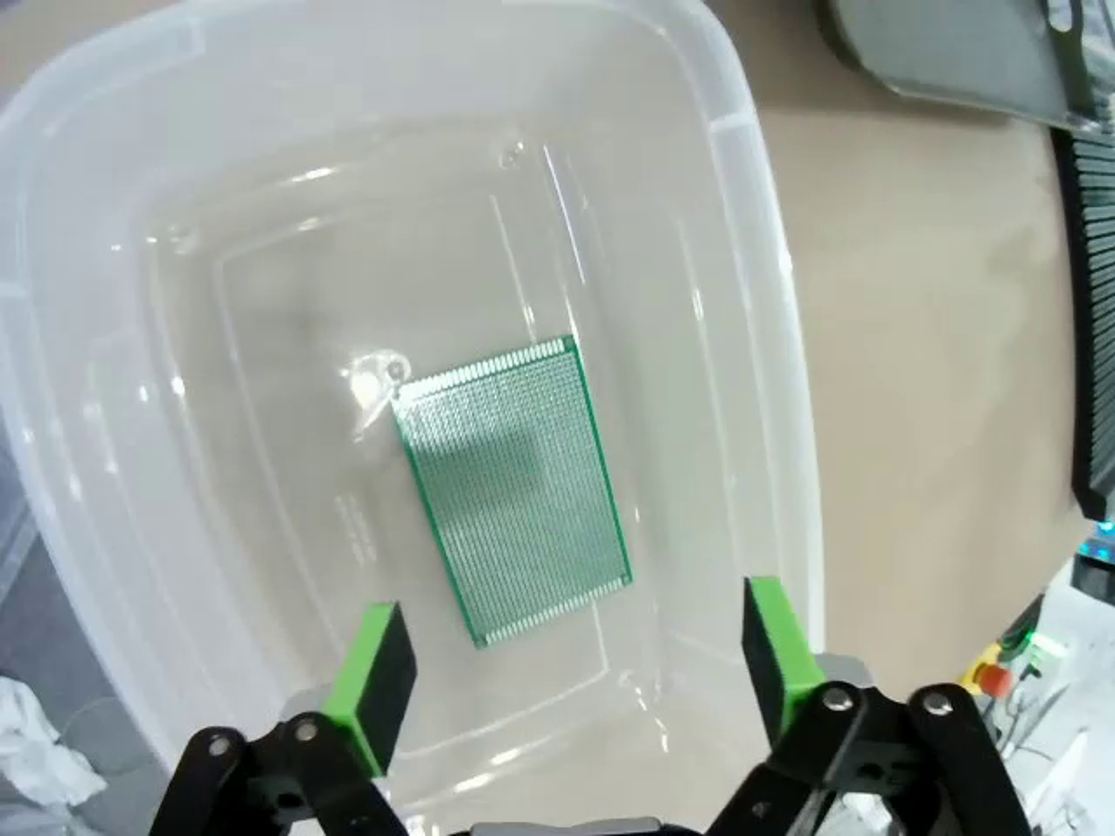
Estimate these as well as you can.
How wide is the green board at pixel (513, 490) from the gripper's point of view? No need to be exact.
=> 0.08 meters
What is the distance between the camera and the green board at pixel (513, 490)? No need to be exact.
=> 0.27 meters
